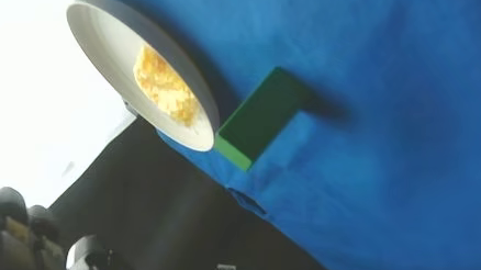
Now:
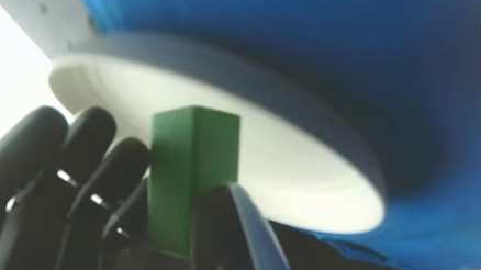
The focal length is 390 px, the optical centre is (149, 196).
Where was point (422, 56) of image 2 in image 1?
[225, 57]
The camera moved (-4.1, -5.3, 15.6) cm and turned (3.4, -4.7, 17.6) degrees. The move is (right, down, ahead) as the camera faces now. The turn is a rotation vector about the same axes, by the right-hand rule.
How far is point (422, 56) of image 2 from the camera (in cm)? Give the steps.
Match in image 1: (225, 57)
Lens distortion: too large to triangulate
Depth: about 11.6 cm
